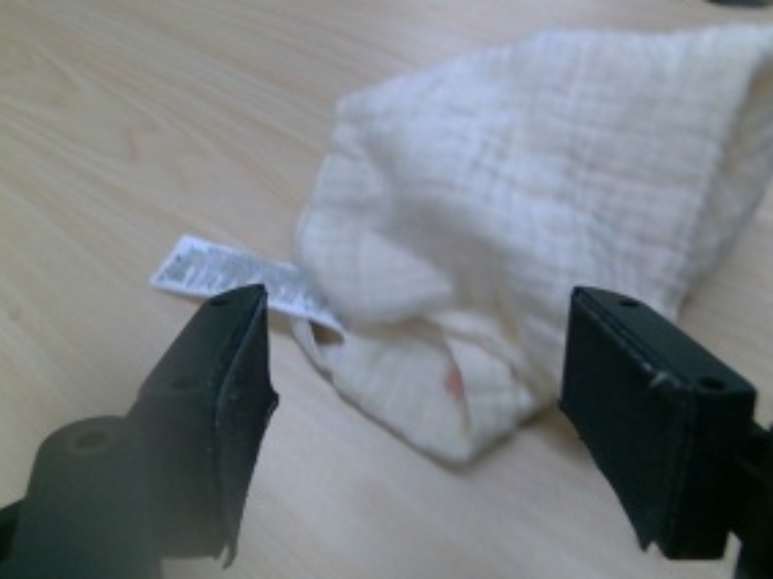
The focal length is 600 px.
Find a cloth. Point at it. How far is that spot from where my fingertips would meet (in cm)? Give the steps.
Where the fingertips would meet: pixel (411, 326), depth ≈ 11.2 cm
Cloth: pixel (550, 198), depth ≈ 18.0 cm
Forward = object depth - fingertip depth = 18.0 - 11.2 = 6.8 cm
Right of the fingertips ≈ 4.7 cm
Down from the fingertips ≈ -3.5 cm
Total distance = √(forward² + right² + down²) = √(6.8² + 4.7² + (-3.5)²) = 9.0 cm
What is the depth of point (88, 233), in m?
0.26
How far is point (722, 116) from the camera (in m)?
0.17
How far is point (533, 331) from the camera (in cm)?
16.8
